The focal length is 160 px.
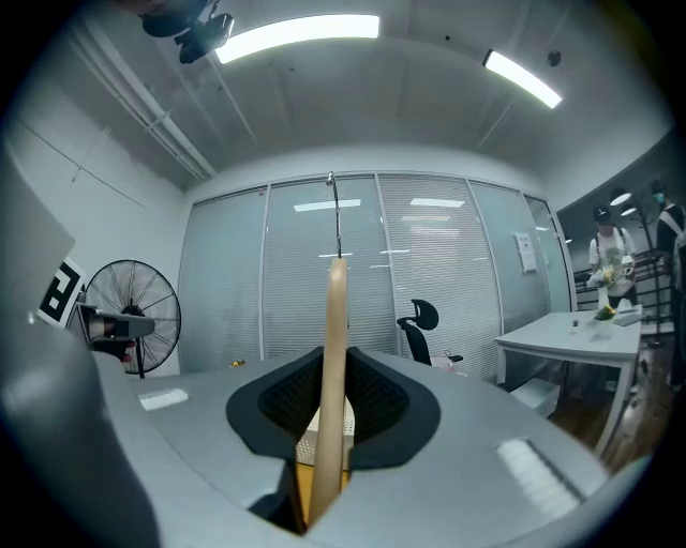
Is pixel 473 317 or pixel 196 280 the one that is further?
pixel 196 280

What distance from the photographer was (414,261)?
1246mm

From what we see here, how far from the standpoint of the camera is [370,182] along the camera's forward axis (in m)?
1.422

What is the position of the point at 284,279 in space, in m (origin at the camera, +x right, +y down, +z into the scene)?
(-0.458, 0.076, 1.265)

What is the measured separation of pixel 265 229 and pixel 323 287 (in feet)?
2.444

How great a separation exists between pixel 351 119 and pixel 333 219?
4.958 feet

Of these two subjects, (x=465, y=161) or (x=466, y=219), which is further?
(x=465, y=161)

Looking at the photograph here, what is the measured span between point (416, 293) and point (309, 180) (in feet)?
4.630

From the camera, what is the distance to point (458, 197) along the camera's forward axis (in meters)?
1.371

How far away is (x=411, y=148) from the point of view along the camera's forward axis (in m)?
1.511

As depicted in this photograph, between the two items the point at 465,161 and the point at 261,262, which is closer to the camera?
the point at 261,262

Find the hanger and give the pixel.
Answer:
[333, 352]

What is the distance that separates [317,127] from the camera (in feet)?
5.254

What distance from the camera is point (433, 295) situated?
118.5 cm

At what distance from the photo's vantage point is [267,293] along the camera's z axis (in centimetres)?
124.8

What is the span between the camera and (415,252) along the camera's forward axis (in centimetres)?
126.3

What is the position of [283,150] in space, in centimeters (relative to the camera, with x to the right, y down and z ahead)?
(-66.7, -138.4, 156.3)

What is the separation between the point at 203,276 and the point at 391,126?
106.58 inches
